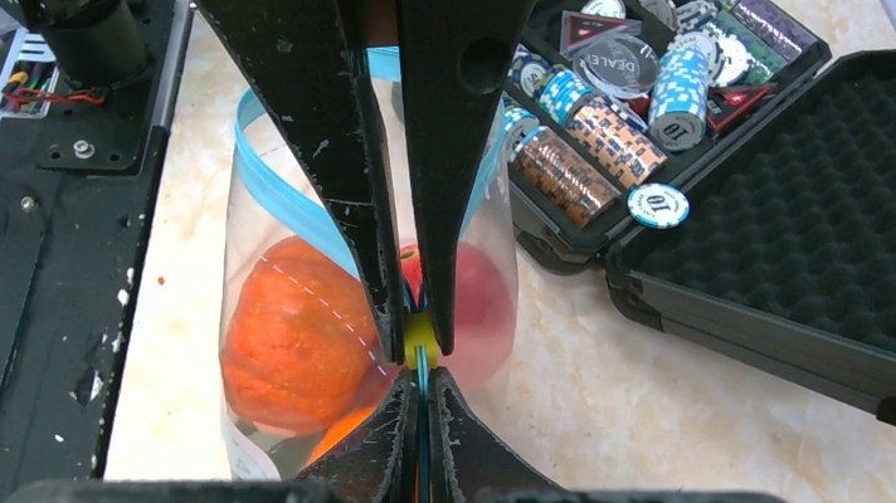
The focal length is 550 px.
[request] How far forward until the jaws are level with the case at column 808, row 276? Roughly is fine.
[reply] Around 13cm forward.
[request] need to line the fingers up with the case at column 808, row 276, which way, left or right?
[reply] For the case at column 808, row 276, it's right.
